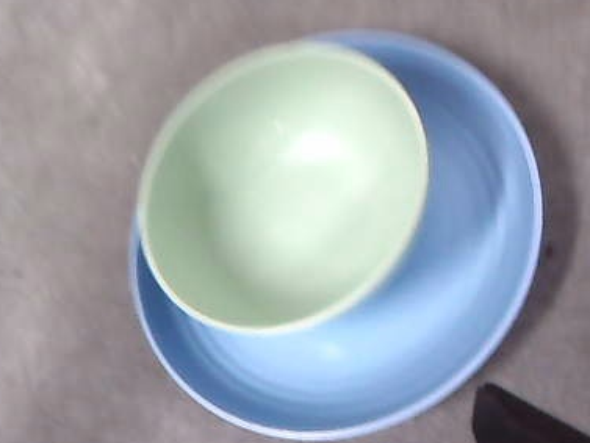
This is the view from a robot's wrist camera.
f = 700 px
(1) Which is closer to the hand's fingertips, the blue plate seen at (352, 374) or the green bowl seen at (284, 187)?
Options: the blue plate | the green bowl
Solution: the blue plate
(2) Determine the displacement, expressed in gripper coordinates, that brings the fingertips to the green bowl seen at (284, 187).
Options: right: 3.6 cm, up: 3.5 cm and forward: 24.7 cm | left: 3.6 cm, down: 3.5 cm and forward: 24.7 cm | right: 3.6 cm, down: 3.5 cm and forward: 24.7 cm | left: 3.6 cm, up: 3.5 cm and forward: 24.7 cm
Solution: right: 3.6 cm, down: 3.5 cm and forward: 24.7 cm
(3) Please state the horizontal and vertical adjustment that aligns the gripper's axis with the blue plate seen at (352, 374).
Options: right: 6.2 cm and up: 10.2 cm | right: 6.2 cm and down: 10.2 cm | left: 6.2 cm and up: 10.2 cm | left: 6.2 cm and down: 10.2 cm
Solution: right: 6.2 cm and down: 10.2 cm
